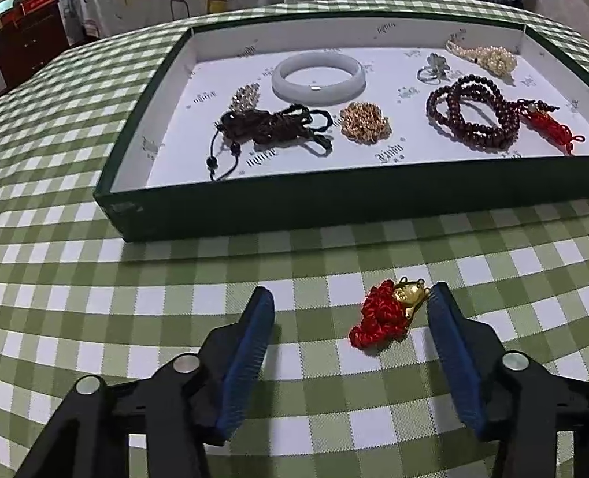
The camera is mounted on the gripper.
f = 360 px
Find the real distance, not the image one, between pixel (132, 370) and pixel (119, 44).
Around 0.408 metres.

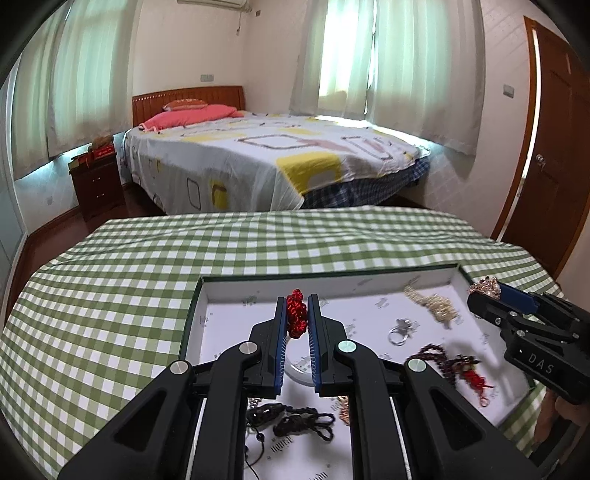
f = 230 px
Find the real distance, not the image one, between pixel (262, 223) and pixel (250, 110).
Around 2.552 metres.

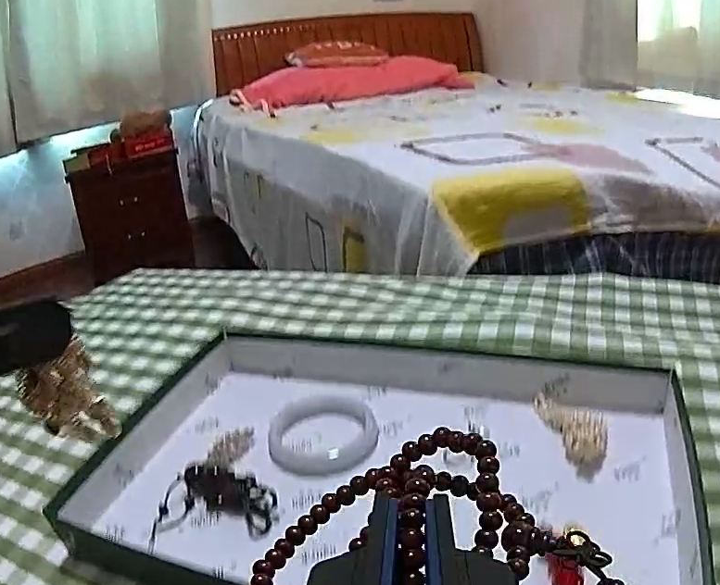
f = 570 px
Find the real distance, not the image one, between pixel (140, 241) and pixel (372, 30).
Around 1.470 metres.

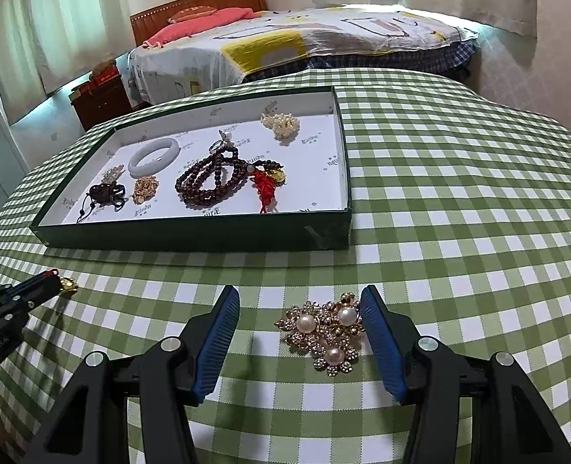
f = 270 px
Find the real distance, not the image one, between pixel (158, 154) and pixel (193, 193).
Around 0.133 metres.

